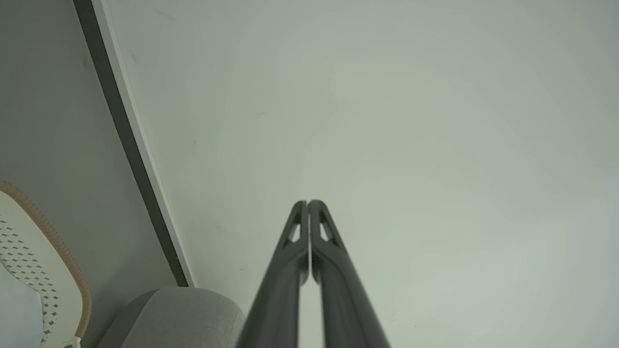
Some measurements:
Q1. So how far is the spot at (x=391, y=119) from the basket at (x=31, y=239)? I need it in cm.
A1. 69.7 centimeters.

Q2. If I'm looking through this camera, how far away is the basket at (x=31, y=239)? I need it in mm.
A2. 324 millimeters.

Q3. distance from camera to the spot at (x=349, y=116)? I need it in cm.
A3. 62.6 centimeters.

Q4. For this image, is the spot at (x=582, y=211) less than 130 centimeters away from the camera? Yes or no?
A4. Yes.

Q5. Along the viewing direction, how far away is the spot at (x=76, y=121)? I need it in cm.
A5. 52.5 centimeters.

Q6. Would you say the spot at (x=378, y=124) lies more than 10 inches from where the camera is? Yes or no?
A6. Yes.

